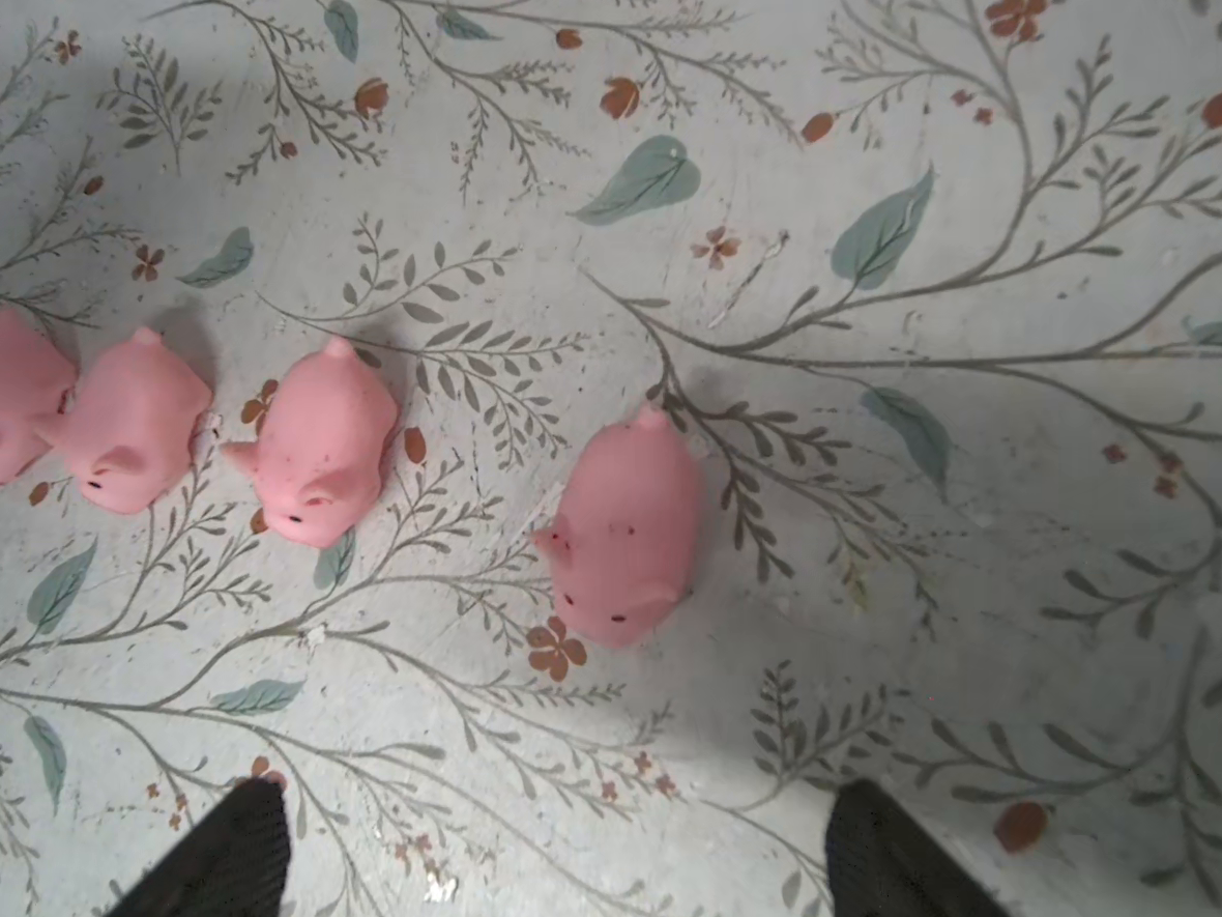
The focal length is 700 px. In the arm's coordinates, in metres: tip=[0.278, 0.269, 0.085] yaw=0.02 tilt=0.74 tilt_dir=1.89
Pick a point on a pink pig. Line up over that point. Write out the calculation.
Pink pig: at (618, 545)
Spot straight below the gripper: (634, 724)
Gap right in the image ≈ 0.002 m
Gap up in the image ≈ 0.037 m
Image right, in the arm's axes = (cos(yaw), sin(yaw)) = (cos(0.02), sin(0.02)) = (1.000, 0.020)
Image up, in the arm's axes = (-sin(yaw), cos(yaw)) = (-0.020, 1.000)
Move = gap right × image right + gap up × image up = 0.002 × (1.000, 0.020) + 0.037 × (-0.020, 1.000) = (0.001, 0.037) m
New position = tip + move = (0.278, 0.269) + (0.001, 0.037) = (0.279, 0.306) m
Length of the move = √(0.001² + 0.037²) = 0.037 m
Lined up before the move (within 0.02 m)? 0.037 ≥ 0.02, so no
